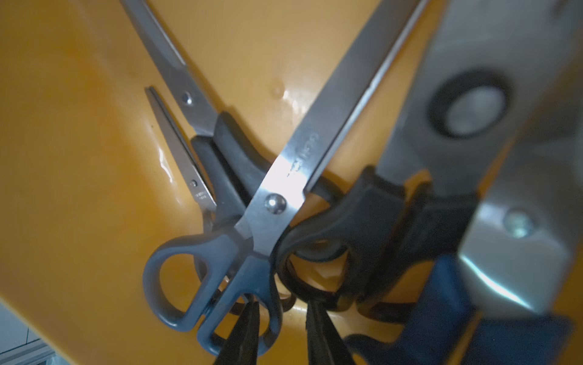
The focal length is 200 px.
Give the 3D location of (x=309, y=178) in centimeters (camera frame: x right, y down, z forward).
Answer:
(0.9, -0.4, 7.6)

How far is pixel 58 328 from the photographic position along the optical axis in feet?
0.262

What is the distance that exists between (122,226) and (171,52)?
0.270ft

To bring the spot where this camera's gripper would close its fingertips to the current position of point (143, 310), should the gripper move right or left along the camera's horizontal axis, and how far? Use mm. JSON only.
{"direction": "left", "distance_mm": 71}

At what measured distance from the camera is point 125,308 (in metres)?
0.097

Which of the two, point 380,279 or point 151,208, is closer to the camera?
point 380,279

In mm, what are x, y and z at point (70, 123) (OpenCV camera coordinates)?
(-95, -28, 91)

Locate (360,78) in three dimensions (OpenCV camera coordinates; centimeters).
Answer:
(2.6, -3.6, 7.0)

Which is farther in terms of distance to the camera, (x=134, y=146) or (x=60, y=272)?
(x=134, y=146)

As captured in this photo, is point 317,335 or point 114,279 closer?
point 317,335

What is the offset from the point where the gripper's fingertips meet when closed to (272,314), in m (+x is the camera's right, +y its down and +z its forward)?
(-0.006, 0.004, 0.000)

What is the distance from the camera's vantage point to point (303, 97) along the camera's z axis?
0.075 meters

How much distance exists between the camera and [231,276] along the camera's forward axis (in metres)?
0.092

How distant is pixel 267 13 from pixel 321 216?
69 mm

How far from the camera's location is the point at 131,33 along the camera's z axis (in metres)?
0.088

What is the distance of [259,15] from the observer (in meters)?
0.071

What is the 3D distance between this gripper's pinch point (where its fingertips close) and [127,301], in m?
0.076

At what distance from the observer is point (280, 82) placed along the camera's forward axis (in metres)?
0.077

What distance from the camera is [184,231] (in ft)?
0.402

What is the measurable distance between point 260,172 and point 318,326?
0.193 ft

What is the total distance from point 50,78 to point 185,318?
4.38 inches

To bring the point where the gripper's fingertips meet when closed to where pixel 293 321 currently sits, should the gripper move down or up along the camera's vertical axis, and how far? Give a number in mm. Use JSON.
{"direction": "down", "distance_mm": 24}

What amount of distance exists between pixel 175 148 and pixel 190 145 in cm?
1.0

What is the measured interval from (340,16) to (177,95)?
71 mm

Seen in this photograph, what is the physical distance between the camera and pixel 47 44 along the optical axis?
8.2 cm
